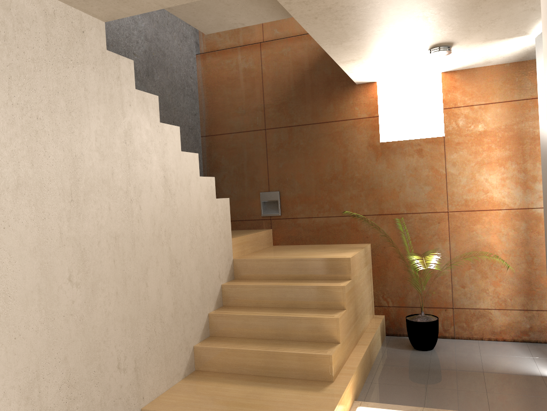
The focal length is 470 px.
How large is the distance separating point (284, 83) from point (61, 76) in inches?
115

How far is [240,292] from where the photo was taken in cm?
391

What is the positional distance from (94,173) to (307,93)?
284cm

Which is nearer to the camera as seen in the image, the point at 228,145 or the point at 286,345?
the point at 286,345

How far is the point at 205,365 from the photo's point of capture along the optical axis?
137 inches

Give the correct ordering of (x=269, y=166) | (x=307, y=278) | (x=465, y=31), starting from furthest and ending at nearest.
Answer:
(x=269, y=166), (x=307, y=278), (x=465, y=31)

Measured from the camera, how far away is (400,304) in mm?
4678

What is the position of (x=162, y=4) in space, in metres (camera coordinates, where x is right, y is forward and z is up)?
(-0.60, 2.56, 1.09)

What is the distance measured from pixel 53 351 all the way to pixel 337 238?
3125mm

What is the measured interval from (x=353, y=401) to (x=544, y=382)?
1420 millimetres

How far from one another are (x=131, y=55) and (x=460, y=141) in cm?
312

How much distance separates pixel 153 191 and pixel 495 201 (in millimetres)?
3074

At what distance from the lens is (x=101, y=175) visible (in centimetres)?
268

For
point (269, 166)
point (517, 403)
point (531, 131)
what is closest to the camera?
point (517, 403)

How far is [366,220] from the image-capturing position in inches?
172

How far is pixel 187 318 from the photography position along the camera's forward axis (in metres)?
3.45

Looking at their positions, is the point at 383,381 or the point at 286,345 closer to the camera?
the point at 286,345

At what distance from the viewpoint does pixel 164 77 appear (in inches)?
188

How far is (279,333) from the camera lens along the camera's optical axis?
3528mm

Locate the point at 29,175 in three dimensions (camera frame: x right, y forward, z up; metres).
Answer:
(-1.15, 2.22, 0.14)

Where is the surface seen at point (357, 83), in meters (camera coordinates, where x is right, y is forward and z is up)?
(0.83, 4.72, 1.21)

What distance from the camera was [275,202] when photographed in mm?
5164

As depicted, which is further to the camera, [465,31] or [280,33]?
[280,33]
